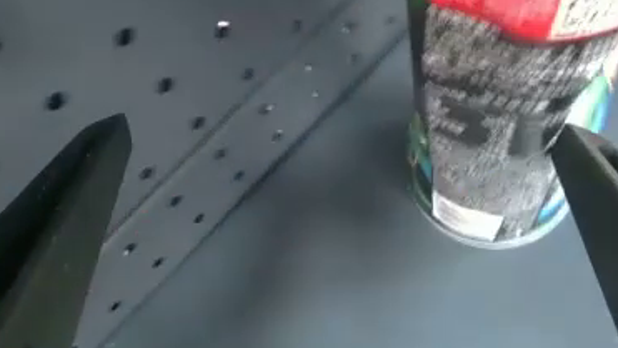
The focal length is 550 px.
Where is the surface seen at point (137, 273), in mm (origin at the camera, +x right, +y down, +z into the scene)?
(-70, 41, 220)

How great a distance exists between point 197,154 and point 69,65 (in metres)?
0.070

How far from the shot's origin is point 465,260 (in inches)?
8.80

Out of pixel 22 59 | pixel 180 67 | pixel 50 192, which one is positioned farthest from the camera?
pixel 180 67

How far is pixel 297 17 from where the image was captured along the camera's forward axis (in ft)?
0.633

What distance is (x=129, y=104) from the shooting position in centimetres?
16.0

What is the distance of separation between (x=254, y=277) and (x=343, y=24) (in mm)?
112

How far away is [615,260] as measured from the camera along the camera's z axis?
4.10 inches

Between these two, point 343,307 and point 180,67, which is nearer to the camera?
point 180,67

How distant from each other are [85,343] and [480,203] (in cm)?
16.6

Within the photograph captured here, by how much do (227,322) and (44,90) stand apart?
0.129 metres

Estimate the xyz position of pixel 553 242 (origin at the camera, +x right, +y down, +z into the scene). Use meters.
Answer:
(0.099, 0.028, 0.221)

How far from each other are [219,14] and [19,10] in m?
0.060

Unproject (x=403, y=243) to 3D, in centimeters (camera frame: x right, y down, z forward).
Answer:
(4.0, 2.9, 23.0)

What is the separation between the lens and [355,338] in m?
0.218

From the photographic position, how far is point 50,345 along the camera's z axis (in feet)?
0.285

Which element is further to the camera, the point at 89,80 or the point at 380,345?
the point at 380,345

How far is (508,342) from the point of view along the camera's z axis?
20.9 cm

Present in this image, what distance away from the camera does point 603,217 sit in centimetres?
10.8

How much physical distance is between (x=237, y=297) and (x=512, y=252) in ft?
0.378

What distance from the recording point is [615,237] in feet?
0.341

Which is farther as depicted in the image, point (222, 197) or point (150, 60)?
point (222, 197)

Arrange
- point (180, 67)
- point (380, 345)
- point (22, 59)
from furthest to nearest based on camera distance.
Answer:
point (380, 345)
point (180, 67)
point (22, 59)
